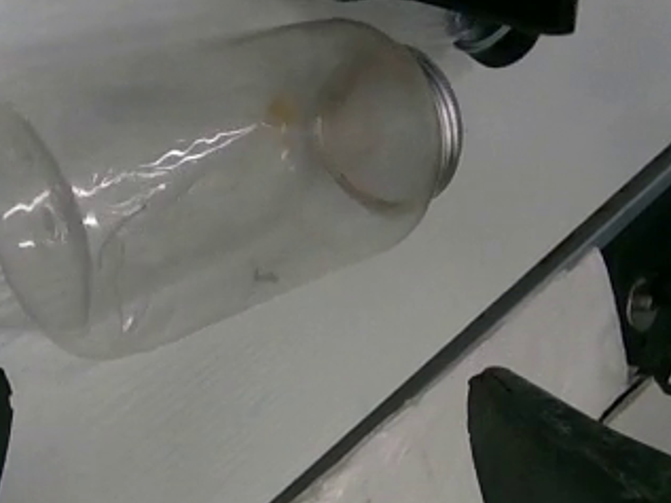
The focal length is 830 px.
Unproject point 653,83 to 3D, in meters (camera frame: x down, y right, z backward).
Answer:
(-0.088, 0.166, -0.452)

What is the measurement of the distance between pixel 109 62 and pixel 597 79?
0.263 metres

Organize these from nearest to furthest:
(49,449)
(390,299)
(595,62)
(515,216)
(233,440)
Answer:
1. (49,449)
2. (233,440)
3. (390,299)
4. (515,216)
5. (595,62)

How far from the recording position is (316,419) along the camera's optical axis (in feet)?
0.984

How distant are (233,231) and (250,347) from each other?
0.131 ft

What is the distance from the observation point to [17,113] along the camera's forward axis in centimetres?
21.9

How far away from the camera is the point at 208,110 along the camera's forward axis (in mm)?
257

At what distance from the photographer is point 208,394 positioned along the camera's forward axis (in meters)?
0.266

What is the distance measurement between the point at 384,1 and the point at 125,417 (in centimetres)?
17.5

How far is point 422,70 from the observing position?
251mm

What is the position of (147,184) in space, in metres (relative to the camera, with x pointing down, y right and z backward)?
(-0.020, -0.057, -0.246)

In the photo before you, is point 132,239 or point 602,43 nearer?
point 132,239

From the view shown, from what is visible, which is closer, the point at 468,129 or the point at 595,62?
the point at 468,129

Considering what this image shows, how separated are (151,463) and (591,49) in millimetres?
288

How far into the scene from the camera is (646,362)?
0.461 metres

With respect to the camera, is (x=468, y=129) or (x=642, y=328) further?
(x=642, y=328)

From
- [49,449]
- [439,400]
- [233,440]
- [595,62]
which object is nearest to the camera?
[49,449]

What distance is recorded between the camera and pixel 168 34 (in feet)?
0.818

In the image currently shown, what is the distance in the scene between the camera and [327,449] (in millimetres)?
305

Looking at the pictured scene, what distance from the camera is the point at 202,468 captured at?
26.6cm

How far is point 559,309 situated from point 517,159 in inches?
3.06

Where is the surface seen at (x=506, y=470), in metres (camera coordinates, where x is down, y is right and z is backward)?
(0.034, 0.026, -0.127)

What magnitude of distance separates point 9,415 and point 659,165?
1.313ft
